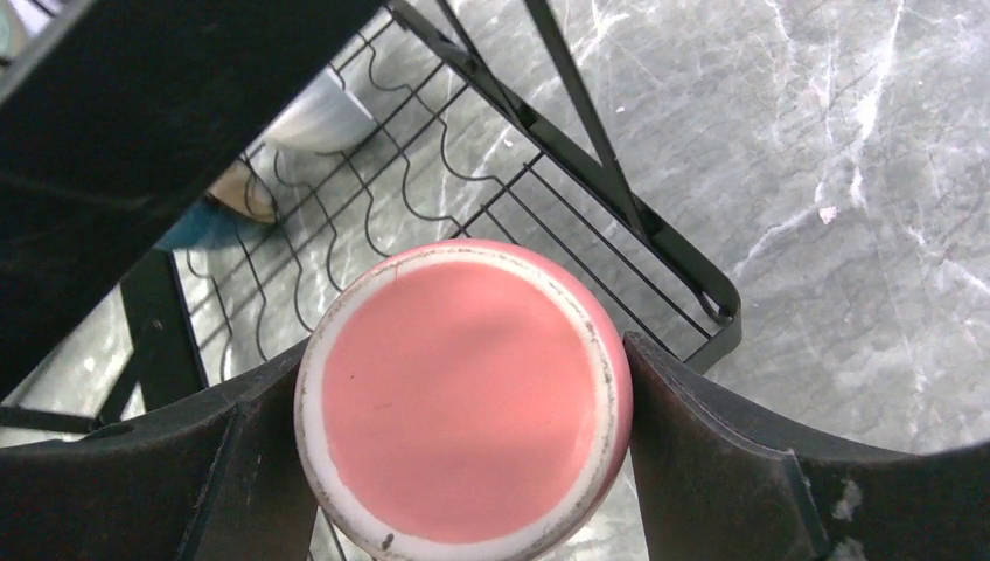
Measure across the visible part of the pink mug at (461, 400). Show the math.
Physical span ≈ 6.6 cm
Opposite edges: (295, 400), (631, 400)
Apparent span = 631 - 295 = 336 px
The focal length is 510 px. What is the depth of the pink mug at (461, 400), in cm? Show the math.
Distance = focal length × physical span / apparent span = 510 × 6.6 / 336 = 10.0 cm
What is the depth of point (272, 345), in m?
0.37
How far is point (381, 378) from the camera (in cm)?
10.1
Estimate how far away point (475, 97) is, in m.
0.38
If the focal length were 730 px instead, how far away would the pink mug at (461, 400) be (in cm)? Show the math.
Distance = focal length × physical span / apparent span = 730 × 6.6 / 336 = 14.3 cm
